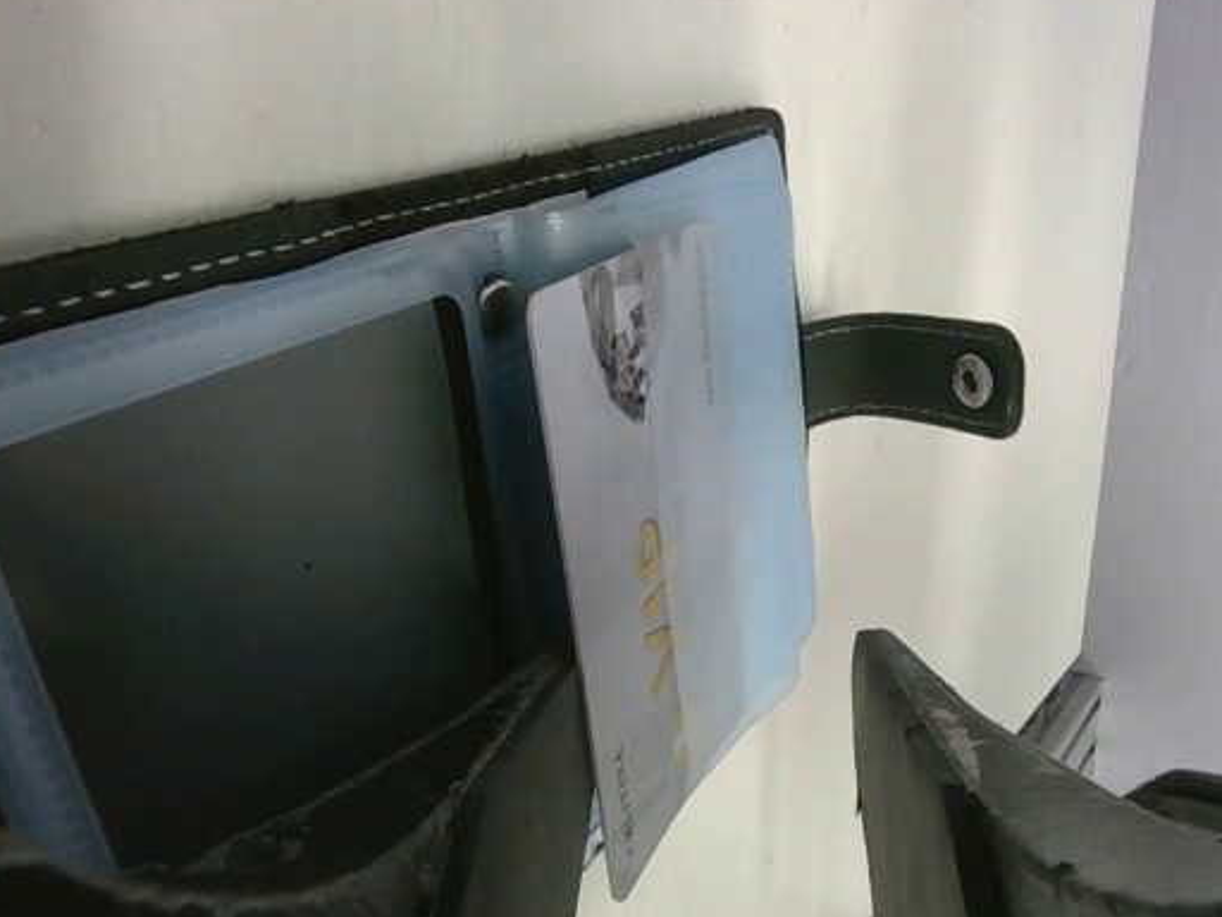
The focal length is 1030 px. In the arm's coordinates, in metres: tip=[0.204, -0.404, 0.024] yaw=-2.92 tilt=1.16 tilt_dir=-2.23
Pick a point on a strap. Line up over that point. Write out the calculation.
Strap: pixel (908, 366)
Going straight down, the gripper lands at: (665, 641)
Offset right in the picture ≈ 0.063 m
Offset up in the picture ≈ 0.035 m
Picture right, in the arm's axes = (cos(yaw), sin(yaw)) = (cos(-2.92), sin(-2.92)) = (-0.976, -0.220)
Picture up, in the arm's axes = (-sin(yaw), cos(yaw)) = (0.220, -0.976)
Move = offset right * picture right + offset up * picture up = 0.063 * (-0.976, -0.220) + 0.035 * (0.220, -0.976) = (-0.054, -0.048) m
Goal = tip + move = (0.204, -0.404) + (-0.054, -0.048) = (0.150, -0.452) m
Distance to move = sqrt((-0.054)^2 + (-0.048)^2) = 0.072 m
Lined up already (within 0.02 m)? 0.072 >= 0.02, so no
